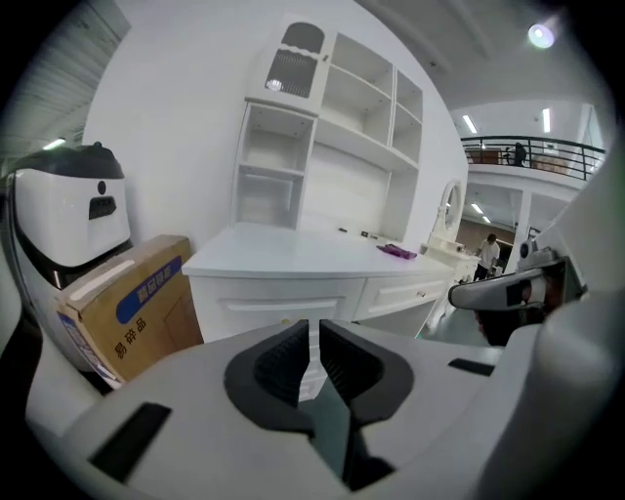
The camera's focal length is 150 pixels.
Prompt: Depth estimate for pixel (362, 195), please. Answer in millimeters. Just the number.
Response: 920

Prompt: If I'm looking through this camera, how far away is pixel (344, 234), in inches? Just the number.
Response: 33.0

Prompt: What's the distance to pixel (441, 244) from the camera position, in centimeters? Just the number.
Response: 123.8

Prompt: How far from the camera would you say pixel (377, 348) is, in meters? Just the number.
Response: 0.064

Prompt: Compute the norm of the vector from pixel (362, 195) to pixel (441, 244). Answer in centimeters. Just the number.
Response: 110.2

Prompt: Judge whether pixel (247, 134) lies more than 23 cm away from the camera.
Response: Yes.

